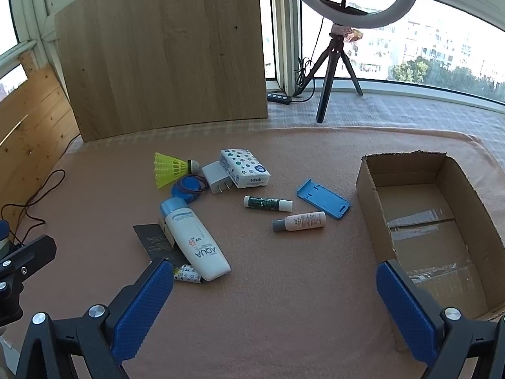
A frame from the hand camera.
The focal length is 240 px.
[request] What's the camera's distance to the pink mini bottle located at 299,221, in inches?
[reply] 12.5 inches
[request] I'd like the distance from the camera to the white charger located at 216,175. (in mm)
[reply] 376 millimeters
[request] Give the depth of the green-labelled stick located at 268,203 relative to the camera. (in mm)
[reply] 346 millimeters
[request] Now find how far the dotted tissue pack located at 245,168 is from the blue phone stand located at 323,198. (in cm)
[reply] 12.5 centimeters
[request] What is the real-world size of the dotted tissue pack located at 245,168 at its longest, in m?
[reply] 0.085 meters
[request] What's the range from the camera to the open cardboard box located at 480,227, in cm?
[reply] 25.0 centimeters
